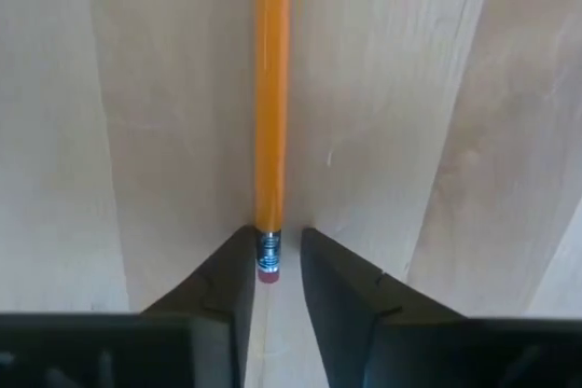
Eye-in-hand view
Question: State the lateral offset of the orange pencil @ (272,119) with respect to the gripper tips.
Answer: Left 0.004 m.

